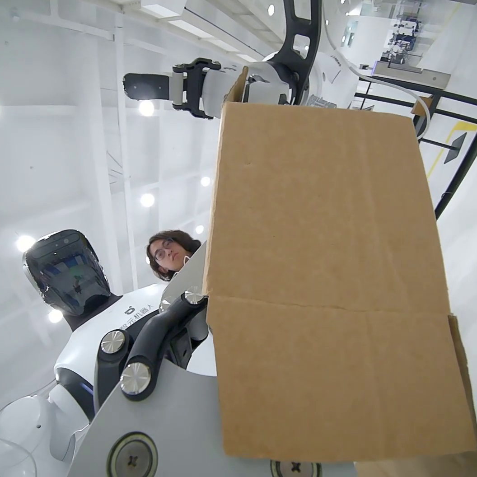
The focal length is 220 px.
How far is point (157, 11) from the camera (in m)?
2.594
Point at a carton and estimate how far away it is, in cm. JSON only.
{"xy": [328, 312], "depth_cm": 5.6}
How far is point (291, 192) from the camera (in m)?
0.069
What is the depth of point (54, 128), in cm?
255.2
